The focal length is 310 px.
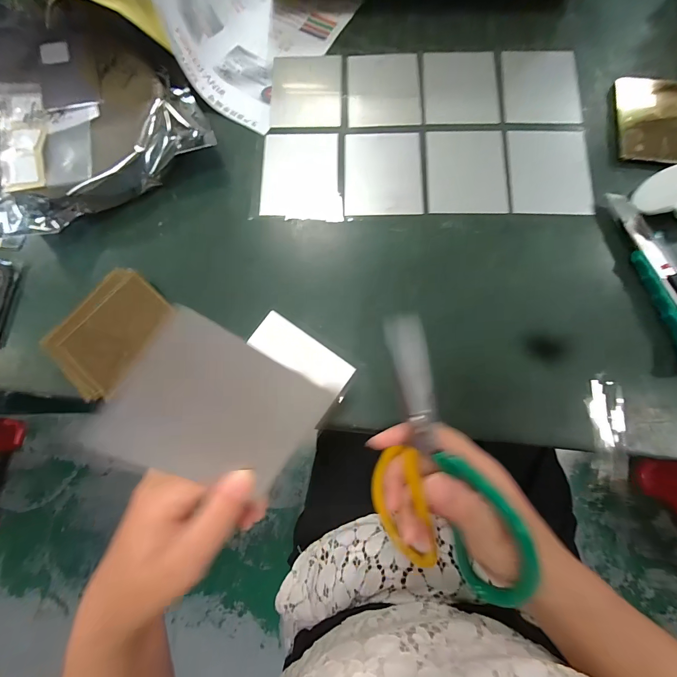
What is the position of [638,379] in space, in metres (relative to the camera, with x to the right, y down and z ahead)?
(0.269, 0.036, 0.282)

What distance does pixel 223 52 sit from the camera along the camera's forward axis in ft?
1.179

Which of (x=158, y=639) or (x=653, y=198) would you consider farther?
(x=653, y=198)

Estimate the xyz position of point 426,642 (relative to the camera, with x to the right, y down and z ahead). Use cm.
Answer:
(5.9, 20.4, 21.1)

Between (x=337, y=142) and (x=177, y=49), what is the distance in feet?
0.601

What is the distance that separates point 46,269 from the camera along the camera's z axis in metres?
0.322

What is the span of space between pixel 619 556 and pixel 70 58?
1540mm

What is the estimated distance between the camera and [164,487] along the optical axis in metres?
0.174

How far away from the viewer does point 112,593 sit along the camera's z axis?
17.2 centimetres

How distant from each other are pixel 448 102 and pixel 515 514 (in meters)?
0.400

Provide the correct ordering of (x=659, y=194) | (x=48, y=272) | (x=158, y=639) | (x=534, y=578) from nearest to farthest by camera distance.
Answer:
(x=534, y=578) → (x=158, y=639) → (x=659, y=194) → (x=48, y=272)

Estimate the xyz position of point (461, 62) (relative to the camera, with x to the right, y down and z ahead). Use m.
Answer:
(0.140, -0.314, 0.358)

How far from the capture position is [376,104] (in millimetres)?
355

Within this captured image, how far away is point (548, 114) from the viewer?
13.15 inches

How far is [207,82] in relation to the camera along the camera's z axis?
0.350 meters

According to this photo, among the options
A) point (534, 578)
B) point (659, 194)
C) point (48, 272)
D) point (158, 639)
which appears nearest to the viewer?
point (534, 578)

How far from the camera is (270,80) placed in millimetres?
363

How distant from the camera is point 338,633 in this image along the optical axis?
0.266 metres

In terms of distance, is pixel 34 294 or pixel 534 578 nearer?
pixel 534 578

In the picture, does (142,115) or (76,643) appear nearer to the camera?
(76,643)

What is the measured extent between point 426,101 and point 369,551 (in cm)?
48.8

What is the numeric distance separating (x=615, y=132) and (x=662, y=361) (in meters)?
0.240

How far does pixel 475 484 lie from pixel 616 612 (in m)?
0.133
